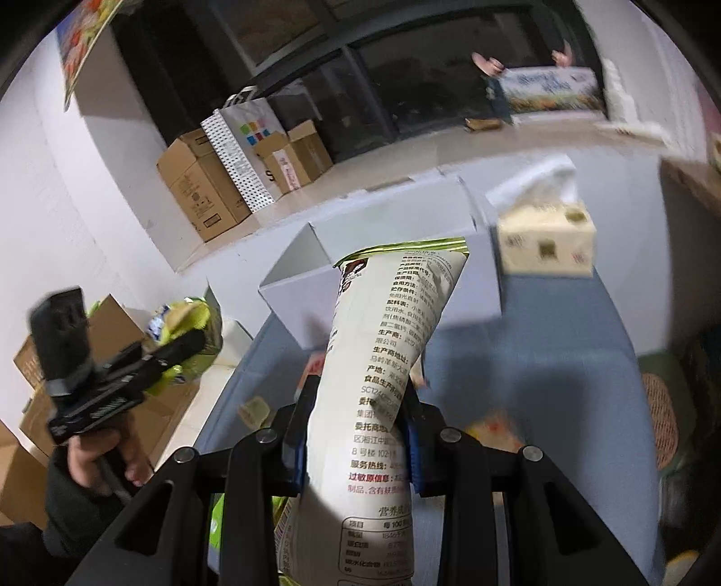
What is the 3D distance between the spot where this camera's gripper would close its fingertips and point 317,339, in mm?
267

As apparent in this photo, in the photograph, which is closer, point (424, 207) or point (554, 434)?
point (554, 434)

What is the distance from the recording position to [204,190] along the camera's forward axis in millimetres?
777

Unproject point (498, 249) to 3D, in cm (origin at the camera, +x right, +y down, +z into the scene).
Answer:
(19.8, -8.7, 34.0)

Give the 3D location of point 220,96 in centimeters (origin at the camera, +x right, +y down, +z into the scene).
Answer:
(-62.6, -100.4, 88.1)

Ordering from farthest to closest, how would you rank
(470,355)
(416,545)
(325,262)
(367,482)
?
1. (325,262)
2. (470,355)
3. (416,545)
4. (367,482)

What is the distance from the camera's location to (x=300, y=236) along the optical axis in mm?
458

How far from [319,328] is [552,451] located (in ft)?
1.02

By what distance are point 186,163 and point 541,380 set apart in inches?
41.59

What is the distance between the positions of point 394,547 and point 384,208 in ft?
1.50

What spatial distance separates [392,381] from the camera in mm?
88

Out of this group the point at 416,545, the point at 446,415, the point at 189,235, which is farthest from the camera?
the point at 189,235

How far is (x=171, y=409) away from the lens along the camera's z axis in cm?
77.5

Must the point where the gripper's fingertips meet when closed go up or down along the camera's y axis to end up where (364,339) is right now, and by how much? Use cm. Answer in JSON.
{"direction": "up", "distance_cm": 2.7}

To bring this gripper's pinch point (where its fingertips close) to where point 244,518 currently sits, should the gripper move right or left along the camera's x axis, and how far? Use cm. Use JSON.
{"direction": "left", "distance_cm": 2.6}

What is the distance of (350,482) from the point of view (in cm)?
6.8

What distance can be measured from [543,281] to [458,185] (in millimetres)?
200

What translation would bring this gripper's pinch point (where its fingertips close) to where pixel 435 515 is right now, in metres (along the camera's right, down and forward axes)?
(0.065, 0.130, 0.045)

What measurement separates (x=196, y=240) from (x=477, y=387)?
3.506 feet

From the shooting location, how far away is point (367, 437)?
76mm

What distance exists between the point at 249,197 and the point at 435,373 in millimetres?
856

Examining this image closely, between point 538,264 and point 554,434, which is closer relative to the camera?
point 554,434

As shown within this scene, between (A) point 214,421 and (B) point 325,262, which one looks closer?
(A) point 214,421

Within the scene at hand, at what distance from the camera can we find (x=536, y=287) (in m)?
0.30

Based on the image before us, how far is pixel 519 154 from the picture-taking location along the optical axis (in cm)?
34.0

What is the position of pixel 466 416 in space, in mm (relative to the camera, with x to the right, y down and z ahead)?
(104, 98, 232)

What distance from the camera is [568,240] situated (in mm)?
252
